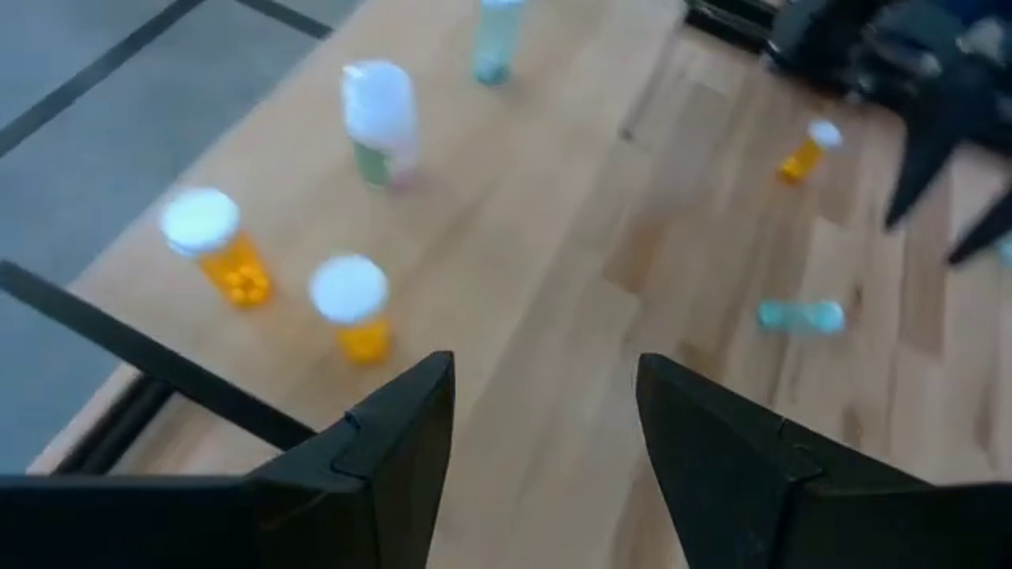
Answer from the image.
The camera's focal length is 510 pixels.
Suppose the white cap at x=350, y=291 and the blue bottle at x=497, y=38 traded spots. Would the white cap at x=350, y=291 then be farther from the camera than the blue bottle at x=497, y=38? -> Yes
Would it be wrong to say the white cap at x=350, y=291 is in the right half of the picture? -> Yes
